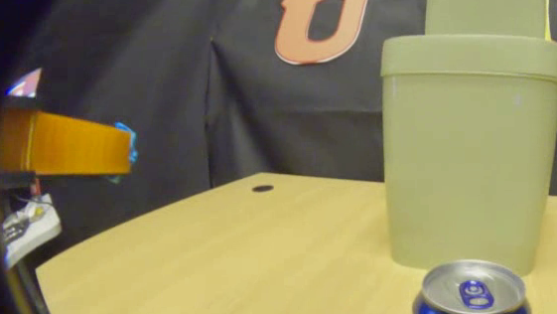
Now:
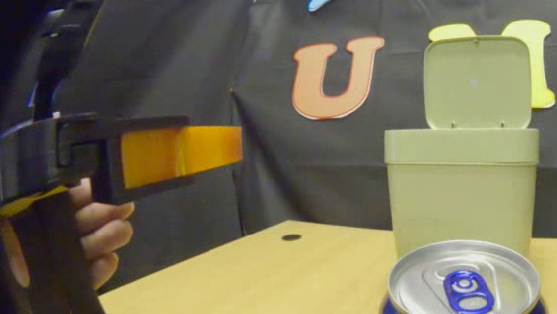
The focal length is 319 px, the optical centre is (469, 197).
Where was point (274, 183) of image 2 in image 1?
[248, 132]
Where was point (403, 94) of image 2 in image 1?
hidden
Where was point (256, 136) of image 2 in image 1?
[233, 84]
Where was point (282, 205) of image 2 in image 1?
[255, 154]
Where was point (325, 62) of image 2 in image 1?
[313, 7]
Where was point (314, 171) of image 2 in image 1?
[292, 120]
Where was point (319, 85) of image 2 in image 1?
[305, 30]
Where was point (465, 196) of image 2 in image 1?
[477, 114]
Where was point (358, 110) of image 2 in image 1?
[345, 54]
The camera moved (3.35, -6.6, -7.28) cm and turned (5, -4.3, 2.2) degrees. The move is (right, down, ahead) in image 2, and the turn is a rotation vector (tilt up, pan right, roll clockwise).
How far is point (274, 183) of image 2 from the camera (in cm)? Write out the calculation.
Same point in image 1: (248, 132)
Lens distortion: too large to triangulate
Depth by eye ≈ 92.6 cm
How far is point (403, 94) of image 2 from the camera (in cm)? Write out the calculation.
Same point in image 1: hidden, so can't triangulate
Depth by eye ≈ 84.6 cm
